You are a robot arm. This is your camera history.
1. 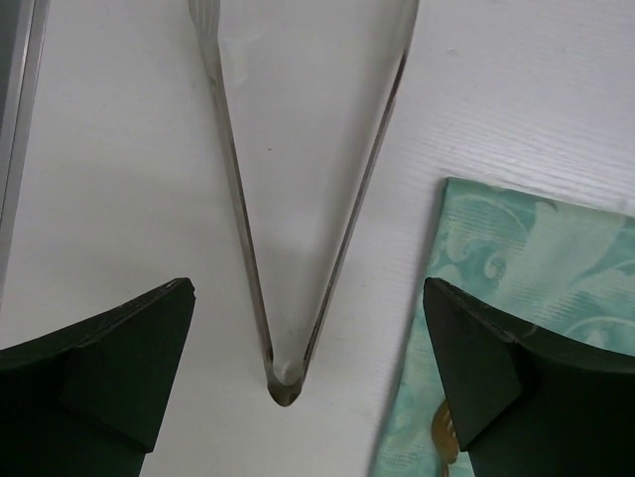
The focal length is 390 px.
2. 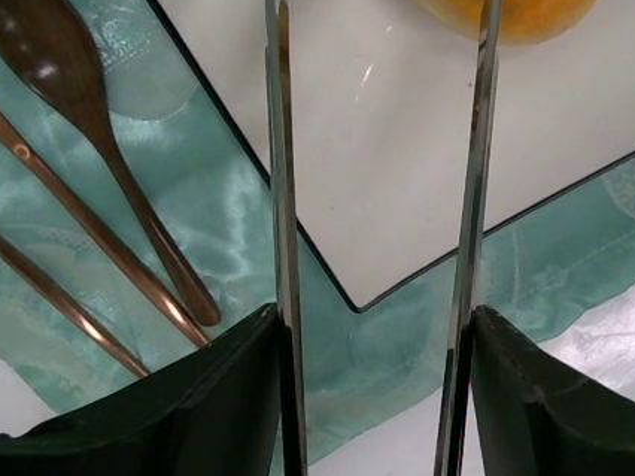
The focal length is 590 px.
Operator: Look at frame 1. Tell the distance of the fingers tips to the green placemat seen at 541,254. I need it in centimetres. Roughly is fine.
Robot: 15 cm.
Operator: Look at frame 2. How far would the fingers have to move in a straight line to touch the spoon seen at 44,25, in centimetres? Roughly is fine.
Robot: 16 cm.
